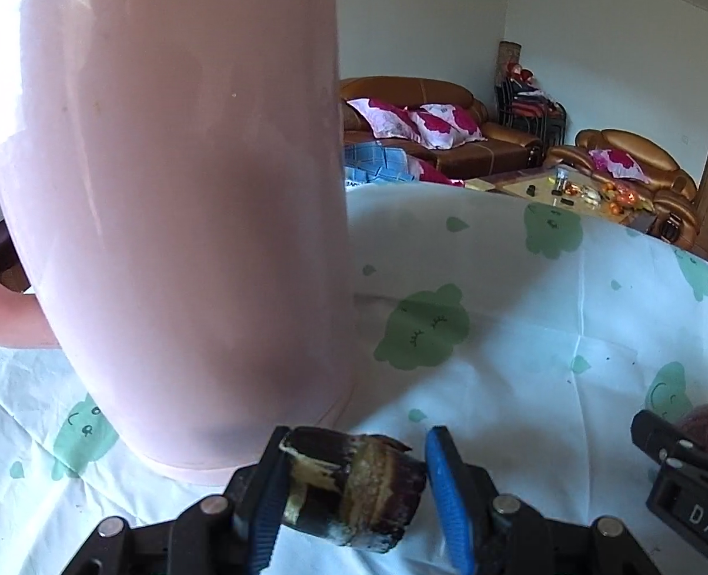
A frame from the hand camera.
> What distance is there between the point at <201, 170> and the tall pink jug near <165, 208> (meters)?
0.013 meters
> How much distance separates the camera from the tall pink jug near <165, 208>?
1. 0.082 meters 2. 0.052 meters
1. 0.082 meters
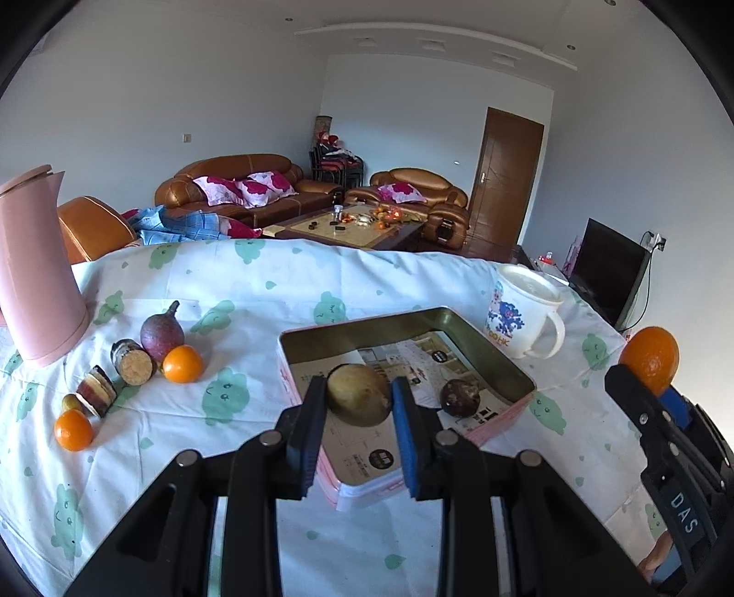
> What distance is there between the dark round fruit near <460, 397> and the purple fruit near <162, 332>?
1. 0.083 meters 2. 0.153 meters 3. 0.045 meters 4. 0.282 meters
4. 0.282 meters
> How much distance separates the camera from the white lidded mug near <523, 319>?
1. 2.950 meters 2. 0.630 meters 3. 1.364 meters 4. 0.291 meters
4. 0.291 meters
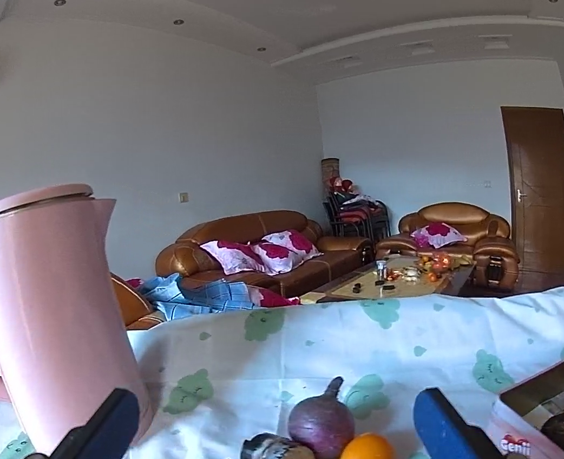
> What distance is there between the point at <191, 251> and the pink-sided metal tin near <534, 446>?
1. 5.602 meters 2. 12.256 meters 3. 2.560 meters
3. 2.560 meters
> How much distance separates the camera from the pink-sided metal tin near <534, 446>?
1. 0.126 meters 2. 0.065 meters 3. 0.033 meters
1. 0.126 meters
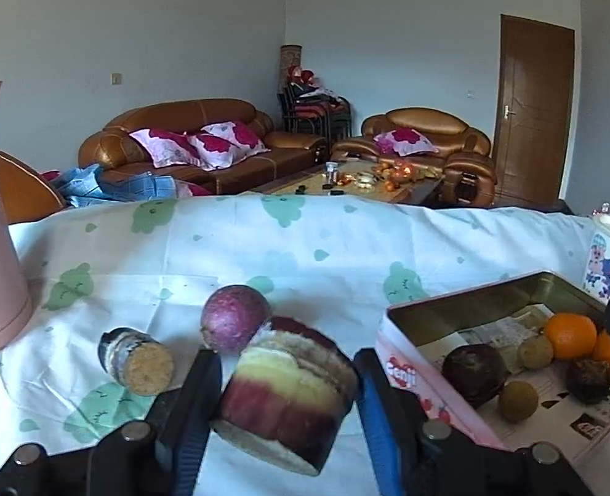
> What distance is there between the table near <272, 236> and the point at <114, 160>?
1. 2.262 meters 2. 1.515 meters
1. 2.262 meters
> How much distance separates the camera from the point at <294, 53>?
1. 8.900 meters 2. 4.307 meters 3. 6.191 meters
2. 4.307 meters
